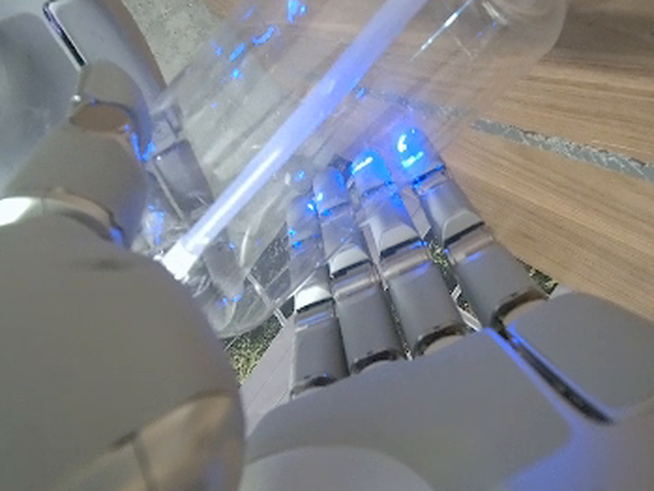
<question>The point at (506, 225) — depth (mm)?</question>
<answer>About 477 mm</answer>
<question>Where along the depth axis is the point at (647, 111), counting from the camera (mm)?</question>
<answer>About 205 mm</answer>
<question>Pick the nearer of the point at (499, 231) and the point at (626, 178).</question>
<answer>The point at (626, 178)</answer>
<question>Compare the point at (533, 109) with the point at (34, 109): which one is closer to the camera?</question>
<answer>The point at (34, 109)</answer>
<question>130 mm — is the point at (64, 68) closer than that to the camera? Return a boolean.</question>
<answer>False</answer>
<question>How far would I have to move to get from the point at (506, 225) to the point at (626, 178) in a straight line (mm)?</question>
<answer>About 225 mm</answer>
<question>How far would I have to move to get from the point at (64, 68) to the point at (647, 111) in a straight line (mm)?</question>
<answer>About 267 mm</answer>
